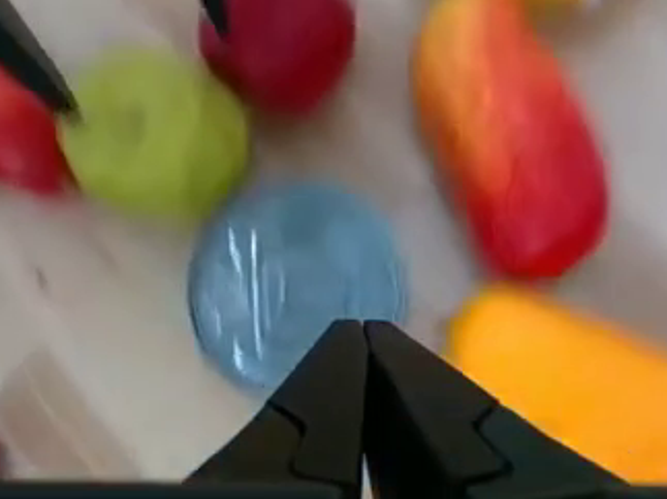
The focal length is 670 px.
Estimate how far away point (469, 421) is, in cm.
7.0
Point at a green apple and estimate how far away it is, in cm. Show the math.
Location: (157, 145)
Edges: (128, 212), (186, 59)
Apparent span = √((186 - 128)² + (212 - 59)²) = 164 px
Physical span ≈ 6.2 cm
Distance = focal length × physical span / apparent span = 670 × 6.2 / 164 = 25.3 cm
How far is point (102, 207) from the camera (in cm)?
31.6
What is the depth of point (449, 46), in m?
0.246
